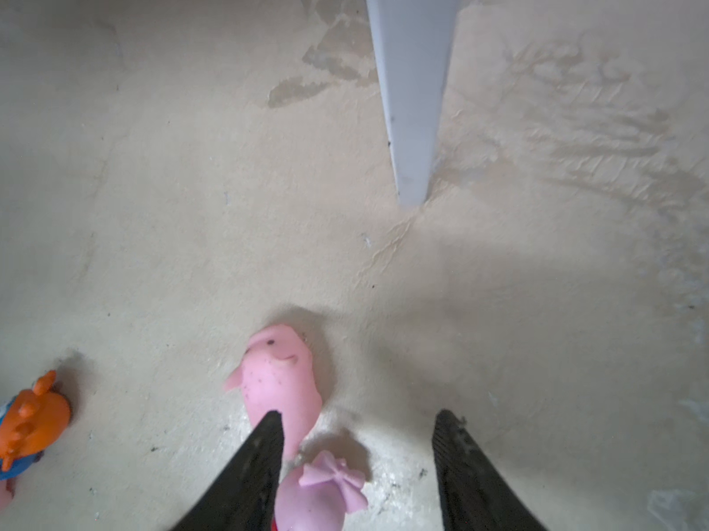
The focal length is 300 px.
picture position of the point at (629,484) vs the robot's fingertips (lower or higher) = lower
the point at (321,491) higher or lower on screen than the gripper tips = lower
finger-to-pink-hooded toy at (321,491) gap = 4.3 centimetres
